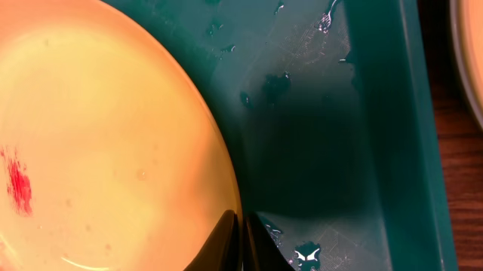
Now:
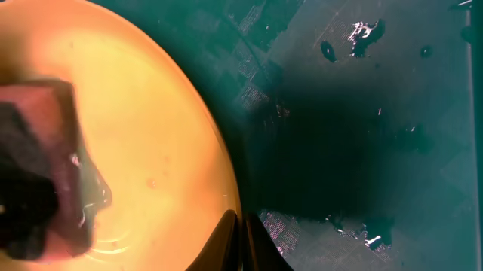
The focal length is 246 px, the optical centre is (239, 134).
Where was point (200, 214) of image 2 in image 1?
[152, 252]
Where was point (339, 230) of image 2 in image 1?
hidden
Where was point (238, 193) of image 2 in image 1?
moved
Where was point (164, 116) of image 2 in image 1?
[111, 163]
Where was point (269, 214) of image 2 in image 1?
hidden
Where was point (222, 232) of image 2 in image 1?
on the gripper
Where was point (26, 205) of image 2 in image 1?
out of view
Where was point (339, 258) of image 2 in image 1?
out of view
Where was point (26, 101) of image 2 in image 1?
out of view
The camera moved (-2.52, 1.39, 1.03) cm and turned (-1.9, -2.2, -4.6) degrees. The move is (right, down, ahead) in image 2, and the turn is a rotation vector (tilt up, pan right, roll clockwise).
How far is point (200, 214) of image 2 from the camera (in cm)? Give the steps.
Match in image 1: (152, 252)
Lens distortion: small
With the camera's turn undone = (152, 252) rotated by (1.9, 2.2, 4.6) degrees = (155, 234)
Disparity in x = 155 − 200 = -45 px
Pixels from centre = 155 − 239 = -84 px
Depth = (focal length × move right − pixels from centre × move ahead) ÷ disparity = (246 × (-2.52) − (-84) × 1.03) ÷ (-45) = (-619.92 − (-86.52)) ÷ (-45) = -533.4 ÷ (-45) = 11.9 cm
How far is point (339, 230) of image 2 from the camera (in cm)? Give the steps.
Match in image 1: hidden, so can't triangulate
Depth ≈ 10.0 cm
